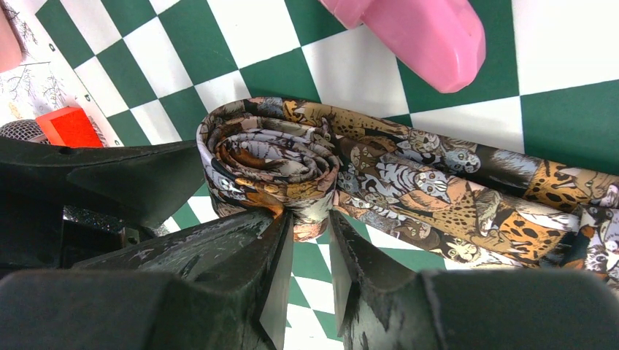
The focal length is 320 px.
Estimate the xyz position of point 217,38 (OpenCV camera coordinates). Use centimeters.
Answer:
(-4.5, -6.6, 14.8)

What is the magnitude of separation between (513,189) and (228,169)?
0.355 ft

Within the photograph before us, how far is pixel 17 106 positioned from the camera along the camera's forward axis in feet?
1.010

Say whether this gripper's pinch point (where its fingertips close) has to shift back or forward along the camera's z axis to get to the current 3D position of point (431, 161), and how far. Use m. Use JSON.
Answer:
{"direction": "back", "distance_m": 0.026}

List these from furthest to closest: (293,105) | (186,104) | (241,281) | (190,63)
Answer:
(186,104)
(190,63)
(293,105)
(241,281)

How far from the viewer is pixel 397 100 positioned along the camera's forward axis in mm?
124

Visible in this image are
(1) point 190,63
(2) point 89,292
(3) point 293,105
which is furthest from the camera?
(1) point 190,63

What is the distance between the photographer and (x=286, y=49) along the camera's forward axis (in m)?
0.134

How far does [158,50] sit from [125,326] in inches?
6.97

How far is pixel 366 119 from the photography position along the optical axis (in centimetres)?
13.0

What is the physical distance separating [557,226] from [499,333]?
10.0 cm

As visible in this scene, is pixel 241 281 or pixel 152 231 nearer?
pixel 241 281

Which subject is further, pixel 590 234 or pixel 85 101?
pixel 85 101

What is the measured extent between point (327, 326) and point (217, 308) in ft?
0.759

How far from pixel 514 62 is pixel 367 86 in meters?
0.050

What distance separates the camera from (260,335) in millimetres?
65

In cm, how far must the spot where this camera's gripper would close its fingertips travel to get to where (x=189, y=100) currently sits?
10.0

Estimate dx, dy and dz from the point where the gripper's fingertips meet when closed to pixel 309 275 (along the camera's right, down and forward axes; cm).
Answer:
(-0.1, 5.1, 7.4)

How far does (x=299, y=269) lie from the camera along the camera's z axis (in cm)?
22.4

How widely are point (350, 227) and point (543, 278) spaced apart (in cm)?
8.7

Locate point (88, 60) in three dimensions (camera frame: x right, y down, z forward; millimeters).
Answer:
(-148, -78, 206)

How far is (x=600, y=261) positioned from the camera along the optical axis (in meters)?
0.100

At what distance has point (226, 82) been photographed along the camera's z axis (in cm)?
16.0

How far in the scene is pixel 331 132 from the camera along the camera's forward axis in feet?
0.466

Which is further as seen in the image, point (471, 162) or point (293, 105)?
point (293, 105)

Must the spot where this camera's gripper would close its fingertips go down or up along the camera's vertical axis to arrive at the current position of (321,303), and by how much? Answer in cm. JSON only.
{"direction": "down", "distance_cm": 7.6}

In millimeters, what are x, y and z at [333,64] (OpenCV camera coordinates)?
(8, -46, 128)
